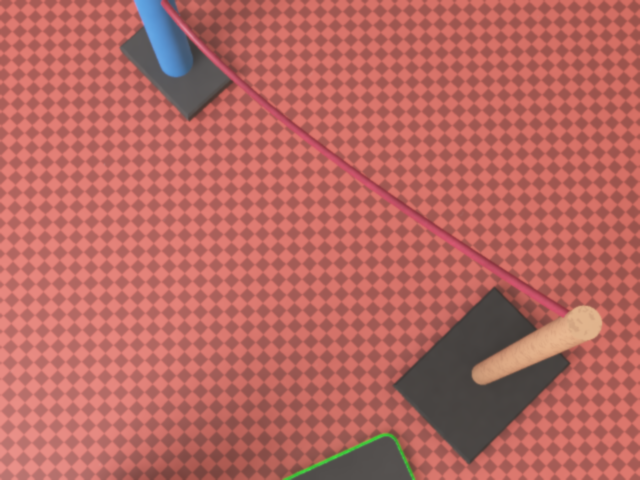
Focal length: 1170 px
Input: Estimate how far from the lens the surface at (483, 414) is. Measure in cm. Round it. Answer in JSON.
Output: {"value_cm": 93}
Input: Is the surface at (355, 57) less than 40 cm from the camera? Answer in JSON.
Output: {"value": false}
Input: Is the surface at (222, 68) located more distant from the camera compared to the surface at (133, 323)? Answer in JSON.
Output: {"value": false}
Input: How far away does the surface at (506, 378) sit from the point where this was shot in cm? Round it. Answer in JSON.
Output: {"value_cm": 93}
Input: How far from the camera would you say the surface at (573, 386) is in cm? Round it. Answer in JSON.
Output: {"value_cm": 95}
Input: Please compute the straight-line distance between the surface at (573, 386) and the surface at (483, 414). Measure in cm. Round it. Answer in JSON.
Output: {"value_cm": 8}
